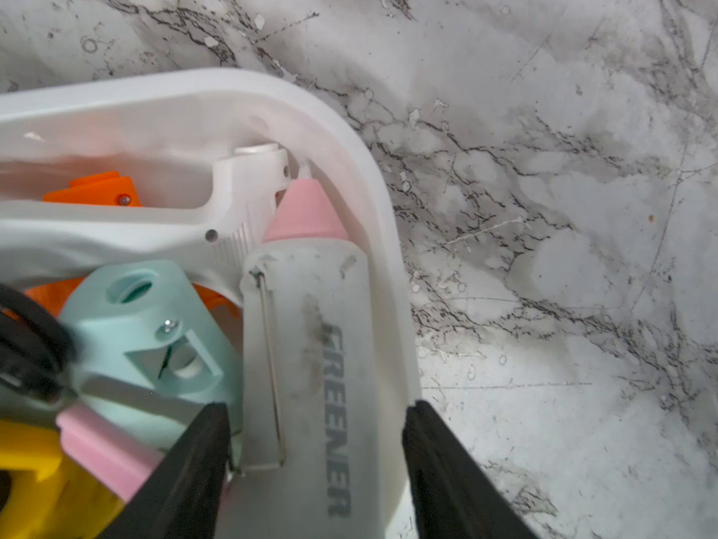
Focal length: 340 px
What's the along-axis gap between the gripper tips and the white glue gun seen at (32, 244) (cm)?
2.4 centimetres

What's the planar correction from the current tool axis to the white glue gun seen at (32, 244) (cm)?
left: 8.5 centimetres / up: 4.0 centimetres

